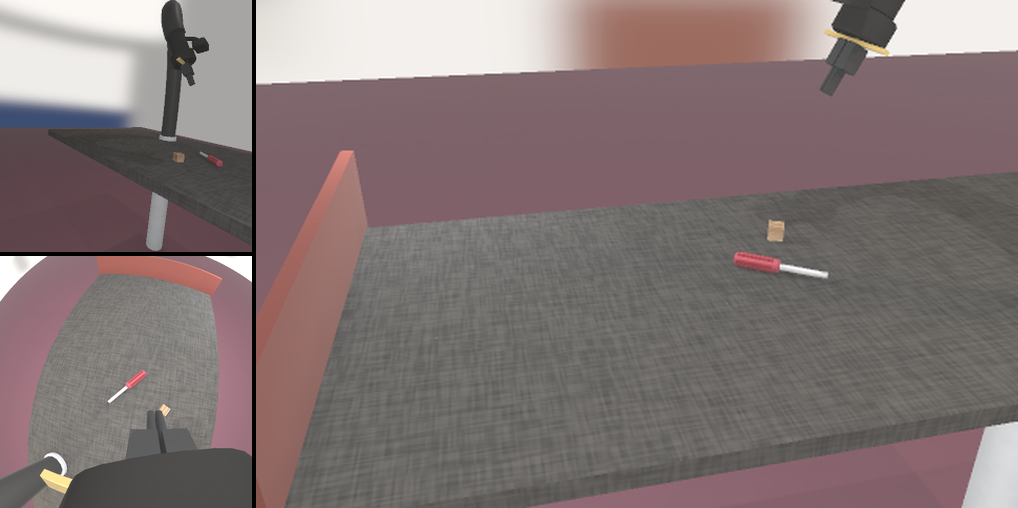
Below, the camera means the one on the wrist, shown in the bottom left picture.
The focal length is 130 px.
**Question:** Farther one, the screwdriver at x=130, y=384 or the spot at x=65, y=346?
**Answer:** The spot at x=65, y=346

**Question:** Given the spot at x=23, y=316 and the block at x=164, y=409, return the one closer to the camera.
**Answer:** The block at x=164, y=409

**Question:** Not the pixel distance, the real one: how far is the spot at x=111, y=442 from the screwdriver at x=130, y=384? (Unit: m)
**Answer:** 0.180 meters

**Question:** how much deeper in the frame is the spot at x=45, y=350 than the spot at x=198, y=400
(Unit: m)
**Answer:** 0.797 meters

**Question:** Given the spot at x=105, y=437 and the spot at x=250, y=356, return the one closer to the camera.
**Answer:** The spot at x=105, y=437

